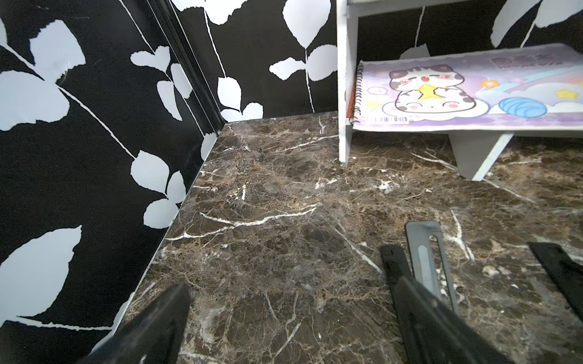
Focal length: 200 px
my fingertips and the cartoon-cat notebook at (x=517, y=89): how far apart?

360 millimeters

